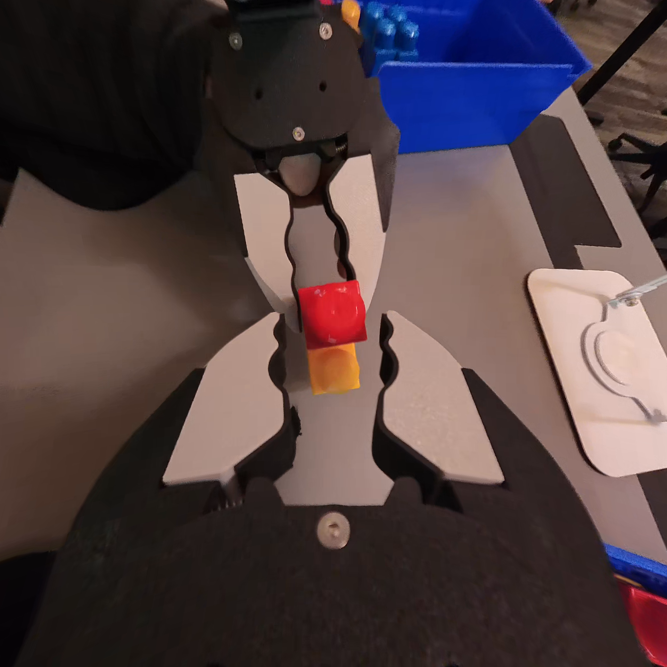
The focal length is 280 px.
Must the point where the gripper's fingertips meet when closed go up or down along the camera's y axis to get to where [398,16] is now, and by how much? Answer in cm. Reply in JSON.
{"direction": "up", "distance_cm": 38.7}

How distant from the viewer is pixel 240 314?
0.804 feet

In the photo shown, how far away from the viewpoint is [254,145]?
0.443 ft

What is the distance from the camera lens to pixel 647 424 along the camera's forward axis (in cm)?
29.5

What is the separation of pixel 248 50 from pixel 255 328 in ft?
0.407

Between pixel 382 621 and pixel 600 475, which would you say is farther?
pixel 600 475

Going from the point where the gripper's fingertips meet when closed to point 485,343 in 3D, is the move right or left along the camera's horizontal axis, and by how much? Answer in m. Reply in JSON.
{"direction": "right", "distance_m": 0.157}

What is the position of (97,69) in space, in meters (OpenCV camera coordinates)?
(-0.156, -0.175, 0.185)

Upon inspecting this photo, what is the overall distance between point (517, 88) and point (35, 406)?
0.535 m

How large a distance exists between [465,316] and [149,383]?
0.973 ft

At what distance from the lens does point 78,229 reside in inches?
9.41

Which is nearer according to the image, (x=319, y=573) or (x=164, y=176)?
(x=319, y=573)

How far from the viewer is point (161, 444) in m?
0.068

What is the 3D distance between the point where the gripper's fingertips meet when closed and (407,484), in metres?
0.095

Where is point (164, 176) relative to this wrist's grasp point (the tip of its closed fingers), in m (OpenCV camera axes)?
(-0.159, -0.139, 0.119)

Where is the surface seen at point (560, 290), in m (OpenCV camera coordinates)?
(0.270, -0.051, 0.332)

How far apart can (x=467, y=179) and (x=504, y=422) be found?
1.292ft

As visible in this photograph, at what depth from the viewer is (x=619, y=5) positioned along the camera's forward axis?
281.6 cm

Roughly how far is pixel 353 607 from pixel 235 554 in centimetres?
2.0

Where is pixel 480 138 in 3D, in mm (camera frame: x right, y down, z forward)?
(198, -264, 378)

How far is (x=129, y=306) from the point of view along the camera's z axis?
0.228 metres

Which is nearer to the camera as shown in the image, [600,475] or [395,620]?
[395,620]

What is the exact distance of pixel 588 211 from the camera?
0.400 metres

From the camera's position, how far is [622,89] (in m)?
2.197

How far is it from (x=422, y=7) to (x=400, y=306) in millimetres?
433

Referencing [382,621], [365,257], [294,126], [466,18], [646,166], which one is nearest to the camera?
[382,621]

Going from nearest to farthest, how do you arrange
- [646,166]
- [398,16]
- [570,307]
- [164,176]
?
[164,176]
[570,307]
[398,16]
[646,166]
